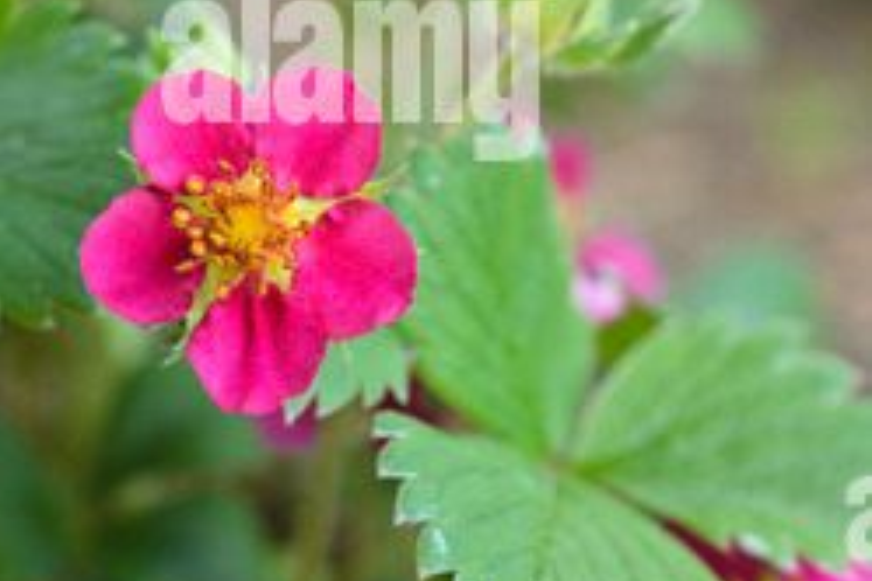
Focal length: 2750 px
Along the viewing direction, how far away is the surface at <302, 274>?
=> 263 millimeters
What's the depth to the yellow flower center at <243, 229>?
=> 262 millimeters
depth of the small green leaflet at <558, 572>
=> 271 millimeters
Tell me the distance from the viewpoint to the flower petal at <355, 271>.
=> 261 millimeters
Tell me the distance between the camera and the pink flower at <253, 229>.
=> 263 millimeters
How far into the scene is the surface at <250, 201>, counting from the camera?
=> 264 millimeters
